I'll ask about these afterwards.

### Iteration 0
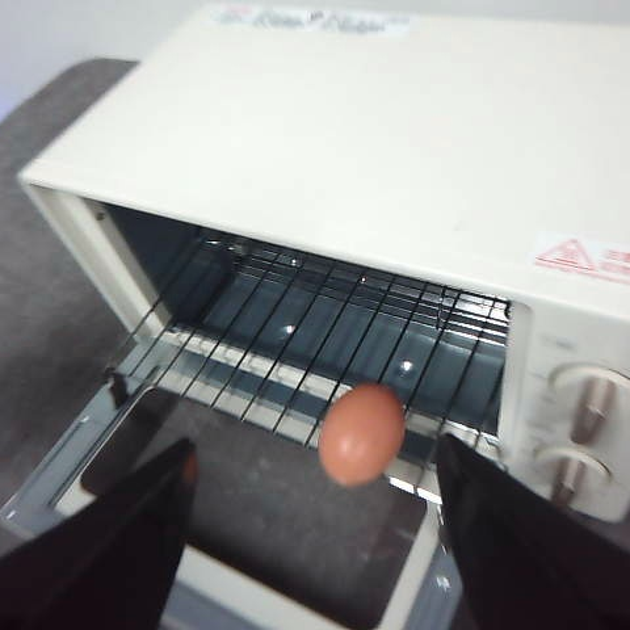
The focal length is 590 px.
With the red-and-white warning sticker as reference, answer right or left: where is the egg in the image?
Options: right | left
left
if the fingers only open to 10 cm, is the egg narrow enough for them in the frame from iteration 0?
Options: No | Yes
Yes
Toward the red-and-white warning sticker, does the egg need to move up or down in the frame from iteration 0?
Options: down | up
up

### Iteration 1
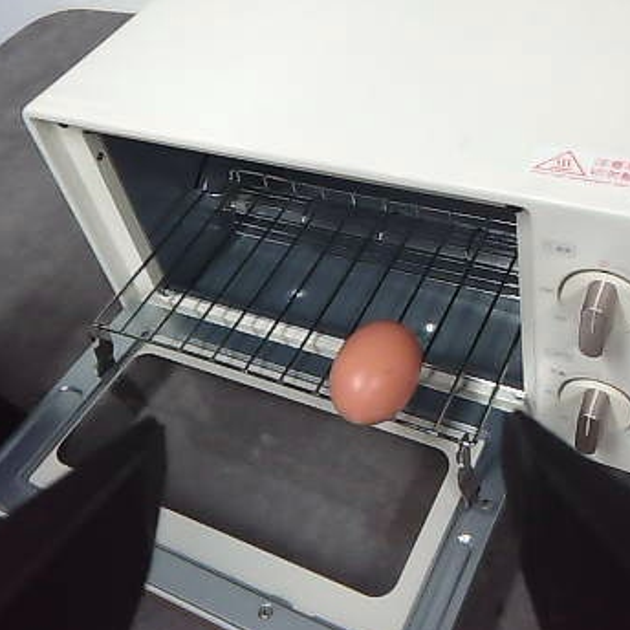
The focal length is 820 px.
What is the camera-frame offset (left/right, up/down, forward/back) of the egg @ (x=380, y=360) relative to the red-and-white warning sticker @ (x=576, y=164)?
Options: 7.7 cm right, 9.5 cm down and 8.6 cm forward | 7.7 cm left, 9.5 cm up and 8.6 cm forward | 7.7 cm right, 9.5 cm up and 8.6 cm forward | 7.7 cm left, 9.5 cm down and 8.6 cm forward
7.7 cm left, 9.5 cm down and 8.6 cm forward
